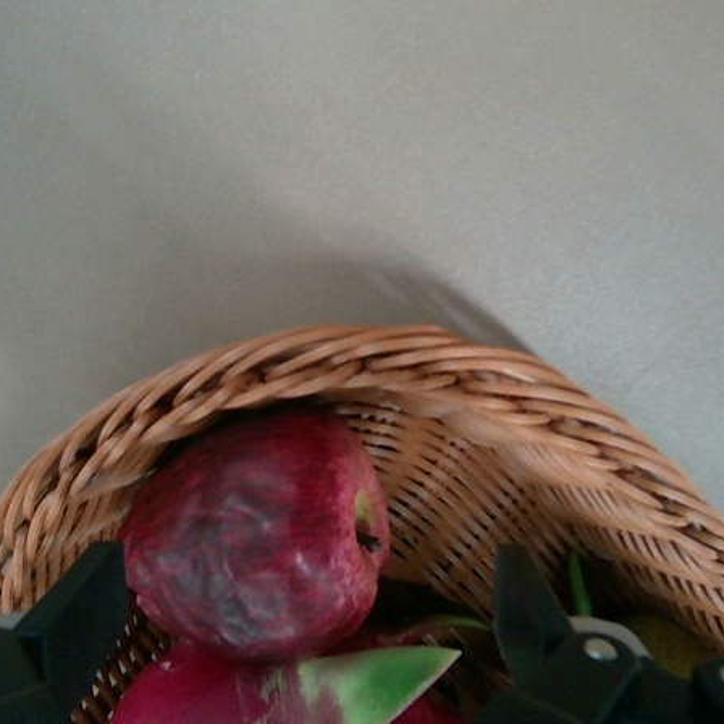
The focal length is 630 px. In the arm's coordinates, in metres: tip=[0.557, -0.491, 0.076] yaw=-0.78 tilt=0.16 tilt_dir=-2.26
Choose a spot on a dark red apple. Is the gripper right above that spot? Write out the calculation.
Dark red apple: pixel (256, 538)
Going straight down, the gripper lands at: (310, 579)
Gap right in the picture ≈ -0.014 m
Gap up in the picture ≈ 0.011 m
Picture right, in the arm's axes = (cos(yaw), sin(yaw)) = (cos(-0.78), sin(-0.78)) = (0.711, -0.703)
Picture up, in the arm's axes = (-sin(yaw), cos(yaw)) = (0.703, 0.711)
Move = gap right × picture right + gap up × picture up = -0.014 × (0.711, -0.703) + 0.011 × (0.703, 0.711) = (-0.002, 0.018) m
Target = tip + move = (0.557, -0.491) + (-0.002, 0.018) = (0.555, -0.473) m
Length of the move = √((-0.002)² + 0.018²) = 0.018 m
Lined up (within 0.02 m)? 0.018 < 0.02, so yes
